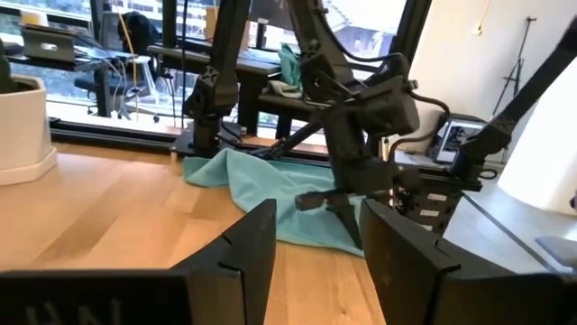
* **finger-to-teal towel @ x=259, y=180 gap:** 0.411 m
